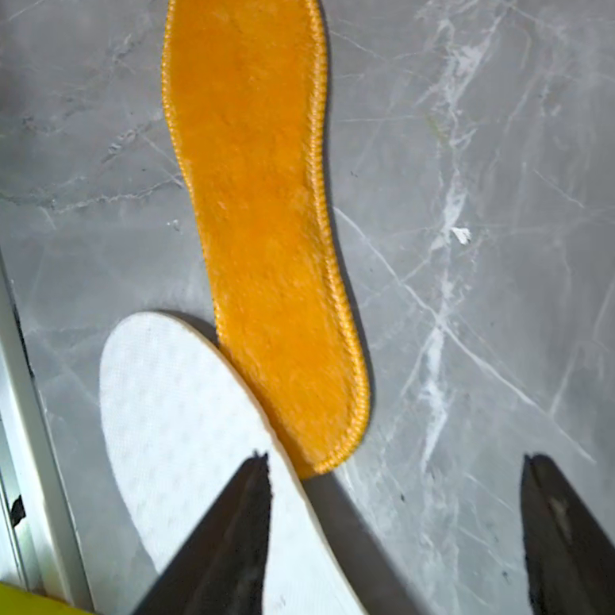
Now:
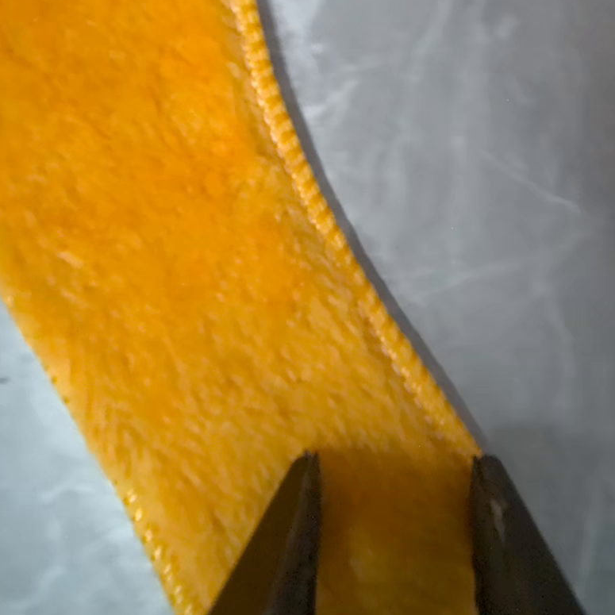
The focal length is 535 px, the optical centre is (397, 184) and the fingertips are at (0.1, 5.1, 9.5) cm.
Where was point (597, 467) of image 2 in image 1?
[577, 338]
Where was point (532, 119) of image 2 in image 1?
[564, 157]
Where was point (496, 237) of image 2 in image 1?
[538, 214]
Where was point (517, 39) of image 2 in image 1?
[561, 117]
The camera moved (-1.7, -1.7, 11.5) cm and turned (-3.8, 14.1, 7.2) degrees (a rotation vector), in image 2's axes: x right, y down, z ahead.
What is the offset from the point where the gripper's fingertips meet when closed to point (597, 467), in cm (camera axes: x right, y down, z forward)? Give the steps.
In image 1: (577, 338)
Lens distortion: small
With the camera's turn undone = (577, 338) rotated by (3.8, -14.1, -7.2) degrees = (452, 279)
Parallax in y = 279 - 467 = -188 px
Pixels from centre = 279 - 184 = 95 px
Depth = (focal length × move down - pixels from centre × move ahead) / parallax = (535 × (-1.7) - 95 × 11.5) / (-188) = (-909.5 - 1092.5) / (-188) = -2002 / (-188) = 10.6 cm
Right of the camera ≈ 4.0 cm
Down from the camera ≈ 5.2 cm
From the fingertips = (right, down, depth) - fingertips = (4.0, 5.2, 10.6) - (0.1, 5.1, 9.5) = (3.9, 0.1, 1.1) cm
Would the fingertips close on that exact spot? maybe
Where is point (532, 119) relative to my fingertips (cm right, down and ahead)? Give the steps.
In image 1: (564, 157)
Lens distortion: small
With the camera's turn undone = (564, 157) rotated by (3.8, -14.1, -7.2) degrees = (421, 111)
Parallax in x = 421 - 532 = -111 px
Pixels from centre = 421 - 397 = 24 px
Depth = (focal length × move right - pixels from centre × move ahead) / parallax = (535 × (-1.7) - 24 × 11.5) / (-111) = (-909.5 - 276) / (-111) = -1185.5 / (-111) = 10.7 cm
Right of the camera = (x - centre x) × depth / focal length = (532 - 397) × 10.7 / 535 = 2.7 cm
Down from the camera = (y - centre y) × depth / focal length = (119 - 184) × 10.7 / 535 = -1.3 cm
From the fingertips = (right, down, depth) - fingertips = (2.7, -1.3, 10.7) - (0.1, 5.1, 9.5) = (2.6, -6.4, 1.2) cm
Would the fingertips close on that exact spot? no
